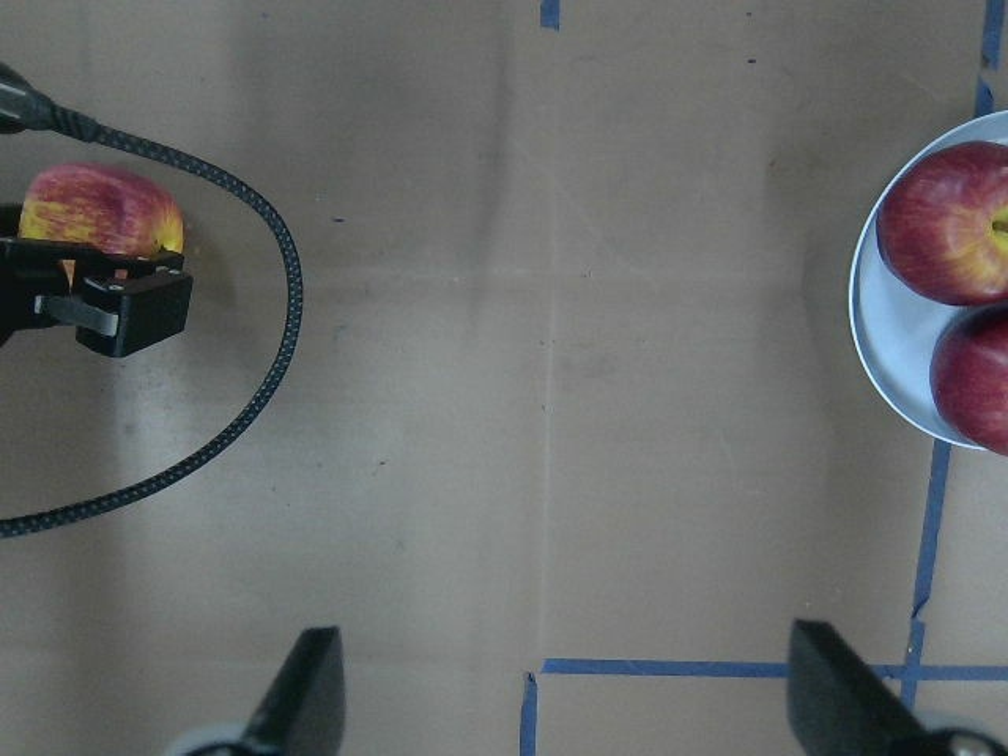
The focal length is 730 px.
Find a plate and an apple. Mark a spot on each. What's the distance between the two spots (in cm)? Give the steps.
Plate: pixel (898, 326), depth ≈ 40.8 cm
Apple: pixel (942, 216), depth ≈ 33.8 cm
Offset across the image ≈ 5.0 cm
Depth offset = 40.8 − 33.8 = 7.0 cm
Distance = √(offset across the image² + depth offset²) = √(5.0² + 7.0²) = 8.6 cm
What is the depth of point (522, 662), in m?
0.45
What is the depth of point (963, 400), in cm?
37.6
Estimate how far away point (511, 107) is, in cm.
39.4
